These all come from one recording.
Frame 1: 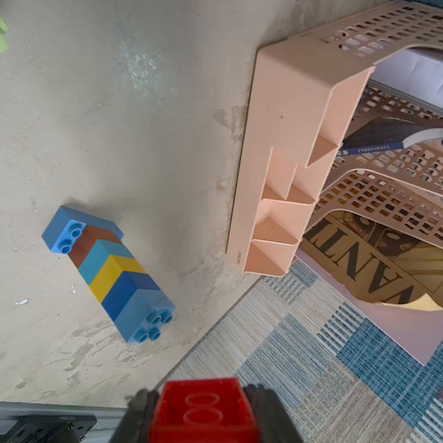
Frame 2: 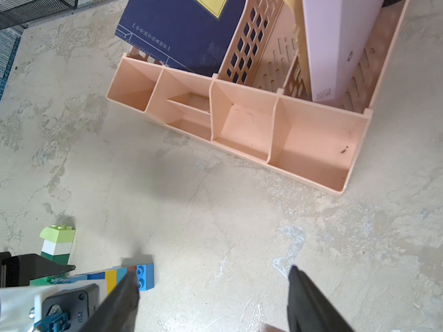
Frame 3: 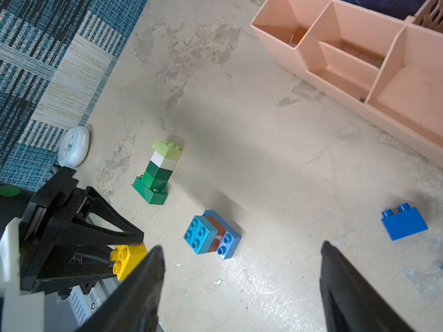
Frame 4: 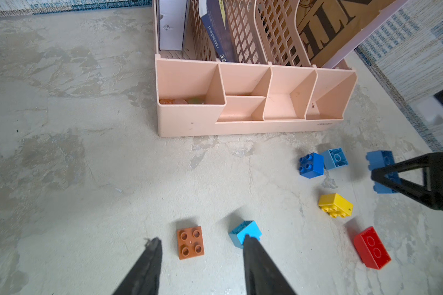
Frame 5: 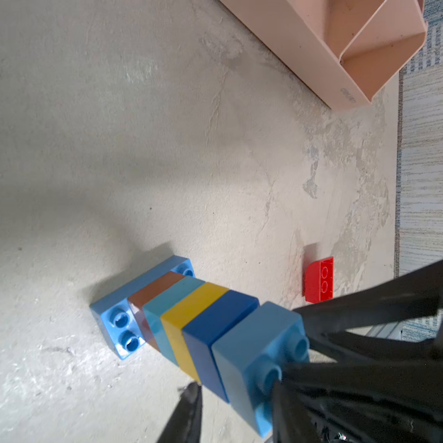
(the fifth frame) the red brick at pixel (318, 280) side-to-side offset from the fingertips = Right by 8.7 centimetres.
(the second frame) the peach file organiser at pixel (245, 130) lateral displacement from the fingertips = Right by 4.0 centimetres.
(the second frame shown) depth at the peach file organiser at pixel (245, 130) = 32.2 centimetres.
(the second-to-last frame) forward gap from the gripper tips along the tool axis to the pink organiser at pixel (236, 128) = 20.3 centimetres.
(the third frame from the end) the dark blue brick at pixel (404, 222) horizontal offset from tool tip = Right by 15.0 centimetres.
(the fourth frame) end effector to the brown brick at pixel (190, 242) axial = 8.8 centimetres.
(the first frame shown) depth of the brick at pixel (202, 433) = 7.8 centimetres.
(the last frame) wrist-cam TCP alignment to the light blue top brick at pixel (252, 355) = Right by 0.4 centimetres, then up by 1.3 centimetres.
